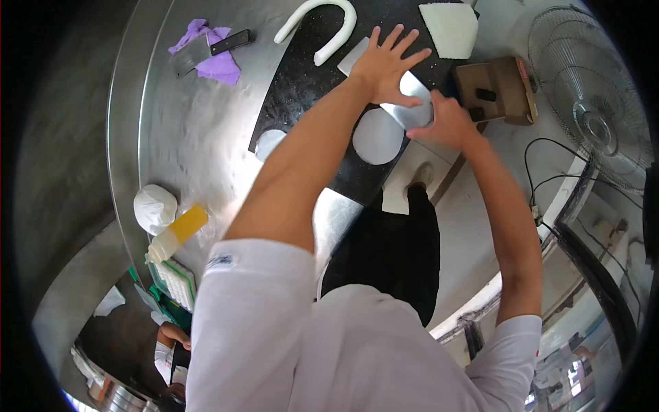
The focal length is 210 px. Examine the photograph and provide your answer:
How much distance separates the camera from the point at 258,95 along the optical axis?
0.393 meters

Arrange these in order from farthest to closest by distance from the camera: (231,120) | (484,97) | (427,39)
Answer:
1. (484,97)
2. (231,120)
3. (427,39)

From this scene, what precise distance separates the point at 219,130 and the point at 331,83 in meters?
0.310

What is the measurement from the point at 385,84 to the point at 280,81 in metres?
0.211

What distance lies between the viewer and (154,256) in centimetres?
39.4

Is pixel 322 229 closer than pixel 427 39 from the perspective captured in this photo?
No

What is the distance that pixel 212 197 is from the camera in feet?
1.793

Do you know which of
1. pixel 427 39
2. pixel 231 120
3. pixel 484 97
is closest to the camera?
pixel 427 39

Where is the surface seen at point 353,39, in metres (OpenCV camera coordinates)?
(0.030, -0.333, 0.295)

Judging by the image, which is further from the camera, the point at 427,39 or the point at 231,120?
the point at 231,120

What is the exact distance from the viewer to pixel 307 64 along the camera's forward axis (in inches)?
13.16

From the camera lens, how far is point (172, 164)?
0.518 m

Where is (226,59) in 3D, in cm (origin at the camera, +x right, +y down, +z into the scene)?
(-26.2, -36.9, 34.3)

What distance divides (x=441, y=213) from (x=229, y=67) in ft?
3.484

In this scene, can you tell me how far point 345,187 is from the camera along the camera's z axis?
46.0 centimetres

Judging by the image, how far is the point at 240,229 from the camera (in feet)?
0.533

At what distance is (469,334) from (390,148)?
2.495ft

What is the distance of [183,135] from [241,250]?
0.569 m

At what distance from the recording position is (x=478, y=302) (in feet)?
2.023

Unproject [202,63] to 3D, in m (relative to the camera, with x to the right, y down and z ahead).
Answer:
(-0.341, -0.382, 0.344)

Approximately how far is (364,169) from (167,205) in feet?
2.008

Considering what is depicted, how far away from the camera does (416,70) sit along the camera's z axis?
1.013 ft
